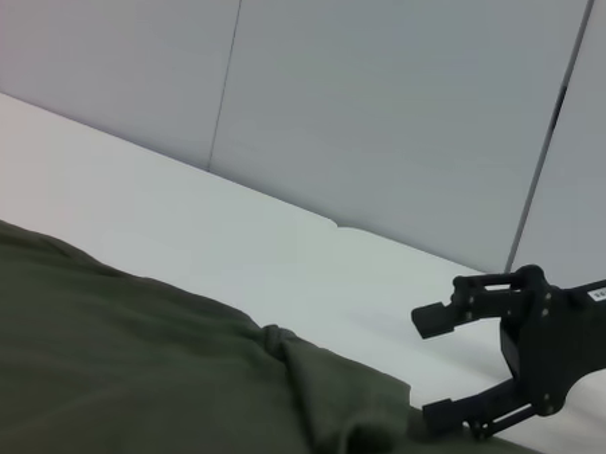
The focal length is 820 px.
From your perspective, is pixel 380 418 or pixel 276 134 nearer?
pixel 380 418

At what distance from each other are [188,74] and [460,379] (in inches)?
22.24

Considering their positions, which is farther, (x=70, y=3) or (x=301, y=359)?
(x=70, y=3)

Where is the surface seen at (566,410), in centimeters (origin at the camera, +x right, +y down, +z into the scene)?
(18.4, 12.8, 58.2)

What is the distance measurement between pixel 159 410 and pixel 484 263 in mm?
485

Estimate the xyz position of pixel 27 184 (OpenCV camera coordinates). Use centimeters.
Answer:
(-26.6, -4.1, 79.2)

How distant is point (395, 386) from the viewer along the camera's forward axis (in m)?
0.545

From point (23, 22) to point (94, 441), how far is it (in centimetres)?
82.9

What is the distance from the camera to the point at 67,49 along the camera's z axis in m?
1.078

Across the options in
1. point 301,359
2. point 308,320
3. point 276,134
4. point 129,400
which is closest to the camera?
point 129,400

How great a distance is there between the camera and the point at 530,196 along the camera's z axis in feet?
2.710

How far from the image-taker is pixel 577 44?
30.85 inches

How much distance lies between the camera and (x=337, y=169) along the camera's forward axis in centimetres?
92.5

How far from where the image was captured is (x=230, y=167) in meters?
0.995

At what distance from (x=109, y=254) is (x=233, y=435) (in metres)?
0.265

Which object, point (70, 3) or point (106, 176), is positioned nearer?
point (106, 176)

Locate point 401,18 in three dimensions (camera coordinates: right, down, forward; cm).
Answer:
(10.4, -22.1, 86.3)

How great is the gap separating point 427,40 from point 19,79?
0.587 metres

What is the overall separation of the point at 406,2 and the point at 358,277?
30.7 cm

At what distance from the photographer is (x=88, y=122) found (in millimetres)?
1085

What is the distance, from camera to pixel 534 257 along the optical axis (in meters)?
0.833

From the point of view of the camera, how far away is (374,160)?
35.53 inches

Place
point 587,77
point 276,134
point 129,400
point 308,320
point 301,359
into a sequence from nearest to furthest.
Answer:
1. point 129,400
2. point 301,359
3. point 308,320
4. point 587,77
5. point 276,134
